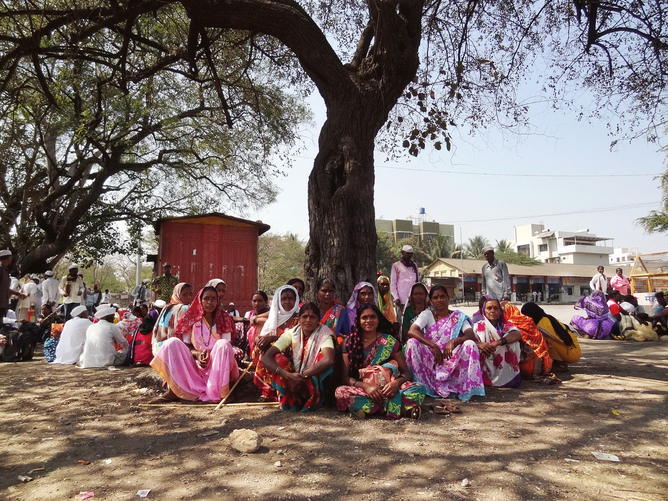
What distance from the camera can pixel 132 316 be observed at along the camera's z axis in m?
8.42

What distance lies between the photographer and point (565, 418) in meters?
3.93

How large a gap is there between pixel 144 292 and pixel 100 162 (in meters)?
4.65

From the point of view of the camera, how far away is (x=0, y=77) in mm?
8086

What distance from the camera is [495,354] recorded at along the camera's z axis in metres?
5.18

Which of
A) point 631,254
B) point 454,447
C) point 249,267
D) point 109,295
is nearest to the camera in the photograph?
point 454,447

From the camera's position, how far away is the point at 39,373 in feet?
21.5

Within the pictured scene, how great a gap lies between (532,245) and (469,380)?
6582cm

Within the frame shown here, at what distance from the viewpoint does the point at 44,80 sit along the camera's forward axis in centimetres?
746

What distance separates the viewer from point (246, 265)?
1205 centimetres

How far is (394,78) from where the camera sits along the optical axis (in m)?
6.00

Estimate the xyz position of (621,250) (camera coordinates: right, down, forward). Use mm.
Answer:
(42239, -35, 67375)

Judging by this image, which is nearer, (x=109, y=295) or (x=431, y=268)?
(x=109, y=295)

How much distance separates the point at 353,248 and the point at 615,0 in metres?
5.92

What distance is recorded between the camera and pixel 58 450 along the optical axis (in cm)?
335

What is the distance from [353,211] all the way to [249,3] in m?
2.92

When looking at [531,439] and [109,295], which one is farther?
[109,295]

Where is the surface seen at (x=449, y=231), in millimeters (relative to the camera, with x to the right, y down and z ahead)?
(15496, -2599, 61562)

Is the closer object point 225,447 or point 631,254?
point 225,447

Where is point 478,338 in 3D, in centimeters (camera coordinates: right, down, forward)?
(160, 98, 509)

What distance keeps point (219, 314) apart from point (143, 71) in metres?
5.29

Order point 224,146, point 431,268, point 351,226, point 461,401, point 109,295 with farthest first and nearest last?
point 431,268 > point 109,295 > point 224,146 > point 351,226 > point 461,401

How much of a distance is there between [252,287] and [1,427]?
8181 mm
